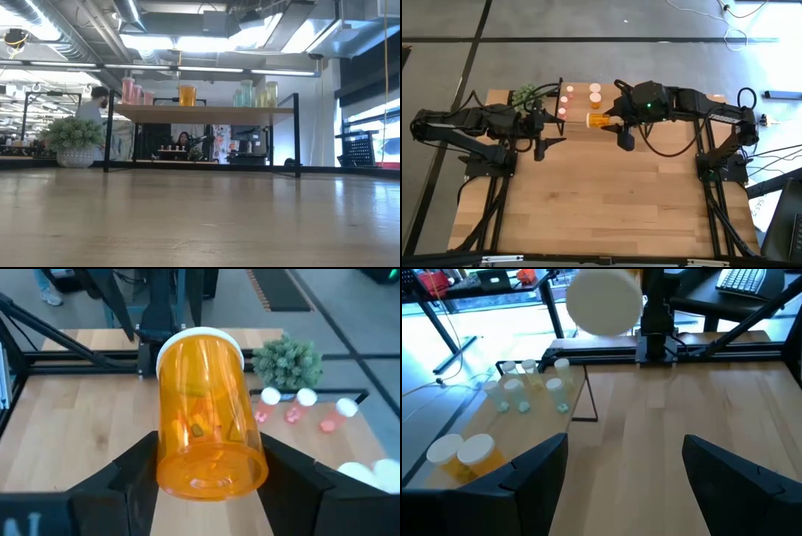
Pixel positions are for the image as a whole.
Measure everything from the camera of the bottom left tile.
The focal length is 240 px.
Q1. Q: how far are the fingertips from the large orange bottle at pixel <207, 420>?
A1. 2.6 cm

